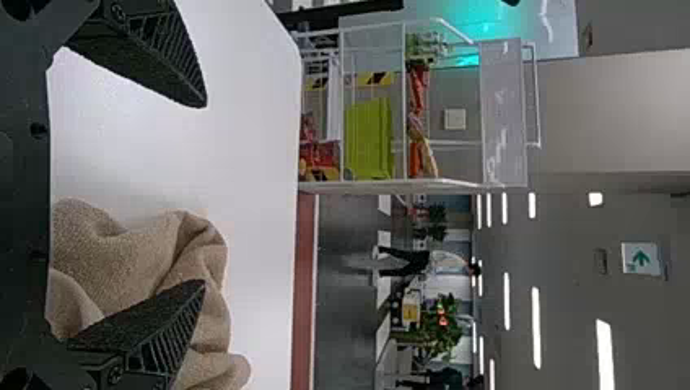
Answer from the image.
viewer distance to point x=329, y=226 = 145.3 inches
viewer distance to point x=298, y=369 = 109.8 inches
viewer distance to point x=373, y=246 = 245.2 inches
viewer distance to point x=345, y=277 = 170.7 inches
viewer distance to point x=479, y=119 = 83.4 inches
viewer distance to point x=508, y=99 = 64.1 inches
